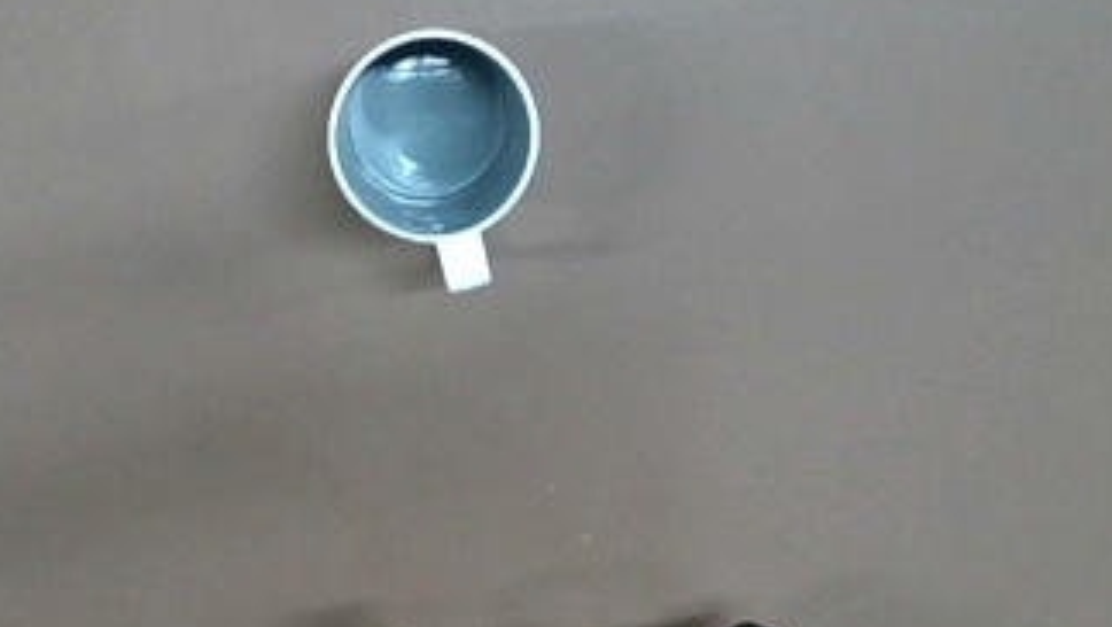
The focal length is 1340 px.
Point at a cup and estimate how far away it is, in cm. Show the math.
Pixel: (435, 118)
Edge pixels: (376, 227), (512, 63)
Size in the image = sqrt((512 - 376)^2 + (227 - 63)^2) = 213 px
Actual size: about 9.3 cm
Depth = focal length * actual size / size in the image = 1340 * 9.3 / 213 = 58.5 cm
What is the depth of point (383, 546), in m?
0.647
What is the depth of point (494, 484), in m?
0.639
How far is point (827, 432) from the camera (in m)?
0.628
